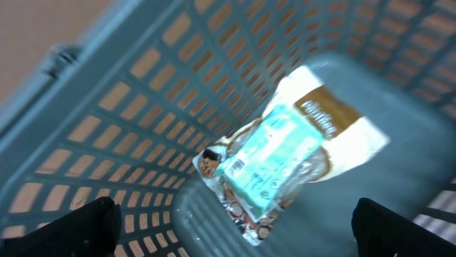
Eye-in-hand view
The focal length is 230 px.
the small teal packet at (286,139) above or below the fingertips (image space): Above.
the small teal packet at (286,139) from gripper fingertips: 19.9 cm.
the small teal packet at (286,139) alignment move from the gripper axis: Right by 7.0 cm; down by 6.3 cm.
